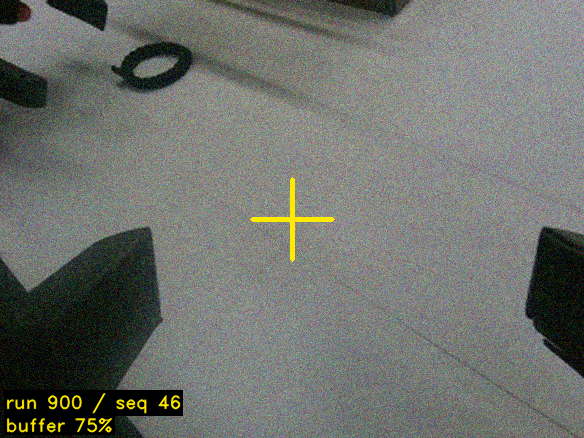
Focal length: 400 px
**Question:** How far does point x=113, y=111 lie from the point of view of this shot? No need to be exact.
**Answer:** I'd say 0.31m.

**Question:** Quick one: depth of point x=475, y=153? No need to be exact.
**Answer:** Point x=475, y=153 sits about 0.21m away.

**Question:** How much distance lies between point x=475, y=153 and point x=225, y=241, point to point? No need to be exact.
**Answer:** Around 0.14m, point to point.

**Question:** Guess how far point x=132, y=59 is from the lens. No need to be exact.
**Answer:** Estimated at 0.33m.

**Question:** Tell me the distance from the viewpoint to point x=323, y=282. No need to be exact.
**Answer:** Depth: 0.19m.

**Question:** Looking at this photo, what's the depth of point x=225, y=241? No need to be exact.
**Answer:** I'd say 0.22m.

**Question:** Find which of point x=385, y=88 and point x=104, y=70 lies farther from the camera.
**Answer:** Looks like point x=104, y=70.

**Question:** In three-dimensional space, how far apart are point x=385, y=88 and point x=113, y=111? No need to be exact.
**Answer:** My estimate is 0.20m.

